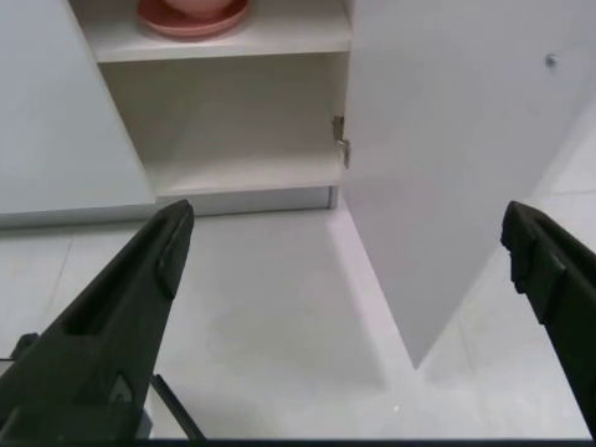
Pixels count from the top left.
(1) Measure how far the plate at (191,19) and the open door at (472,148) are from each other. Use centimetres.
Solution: Roughly 47.5 cm in a straight line.
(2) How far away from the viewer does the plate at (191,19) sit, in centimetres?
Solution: Roughly 61.1 cm from the viewpoint.
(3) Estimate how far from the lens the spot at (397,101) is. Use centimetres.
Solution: 47.9 cm or so.
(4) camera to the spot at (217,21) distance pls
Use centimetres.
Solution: Maybe 59.7 cm.
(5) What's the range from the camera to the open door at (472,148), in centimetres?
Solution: Roughly 34.9 cm.
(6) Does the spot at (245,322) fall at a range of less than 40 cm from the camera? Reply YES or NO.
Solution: NO.
